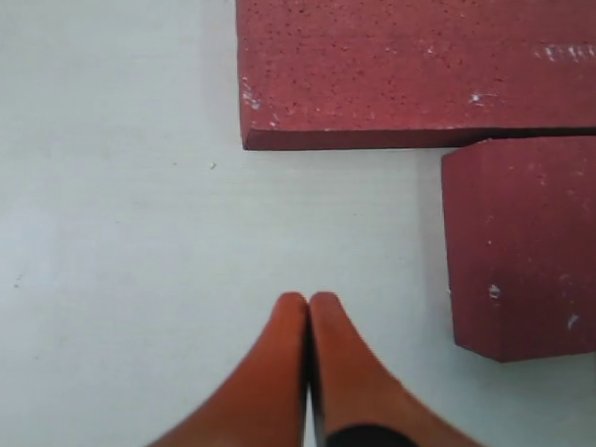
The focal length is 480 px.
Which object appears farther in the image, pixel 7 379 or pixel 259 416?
pixel 7 379

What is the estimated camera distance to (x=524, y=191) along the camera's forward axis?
0.263 meters

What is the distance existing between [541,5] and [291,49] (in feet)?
0.488

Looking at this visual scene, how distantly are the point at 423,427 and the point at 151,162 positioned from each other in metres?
0.240

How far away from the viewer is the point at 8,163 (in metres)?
0.261

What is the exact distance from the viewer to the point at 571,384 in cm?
31.7

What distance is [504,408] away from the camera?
0.307 meters

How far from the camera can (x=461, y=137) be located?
0.914ft

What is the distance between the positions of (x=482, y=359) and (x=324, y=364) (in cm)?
25.5

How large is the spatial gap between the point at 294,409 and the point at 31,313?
23.5 centimetres

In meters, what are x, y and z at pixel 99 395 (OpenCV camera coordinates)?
(-0.105, 0.091, 0.264)

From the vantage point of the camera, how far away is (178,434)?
2.54 inches

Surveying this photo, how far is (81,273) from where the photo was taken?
0.869 feet

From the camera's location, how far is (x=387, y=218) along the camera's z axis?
300 millimetres

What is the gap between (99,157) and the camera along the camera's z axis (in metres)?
0.270

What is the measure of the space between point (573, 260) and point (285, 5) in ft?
0.675

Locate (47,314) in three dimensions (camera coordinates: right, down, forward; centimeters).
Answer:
(-13.2, 4.8, 26.1)

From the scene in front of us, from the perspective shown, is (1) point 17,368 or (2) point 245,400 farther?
(1) point 17,368

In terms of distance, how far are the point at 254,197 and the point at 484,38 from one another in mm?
156

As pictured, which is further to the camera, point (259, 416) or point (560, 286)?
point (560, 286)

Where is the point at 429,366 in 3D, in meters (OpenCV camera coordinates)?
(0.080, 0.087, 0.299)
